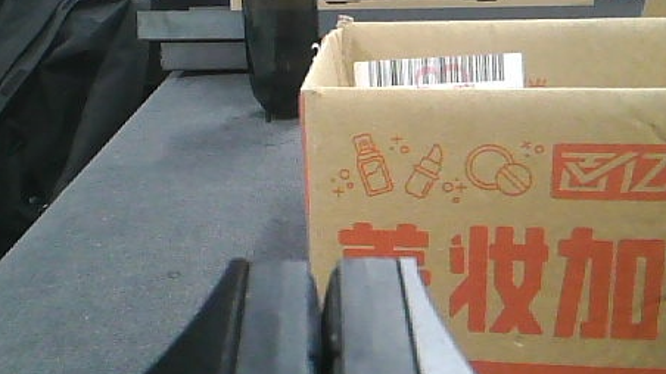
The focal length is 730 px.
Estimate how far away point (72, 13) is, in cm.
107.4
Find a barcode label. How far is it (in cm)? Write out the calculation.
Pixel: (470, 69)
Endpoints: (354, 70), (523, 70)
Apparent size = 523 − 354 = 169 px
Physical size ≈ 9.8 cm
Distance from the camera = focal length × physical size ÷ apparent size = 730 × 9.8 ÷ 169 = 42.3 cm
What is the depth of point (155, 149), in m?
0.686
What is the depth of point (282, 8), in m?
0.698
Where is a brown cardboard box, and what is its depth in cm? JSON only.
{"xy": [596, 217], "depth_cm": 28.4}
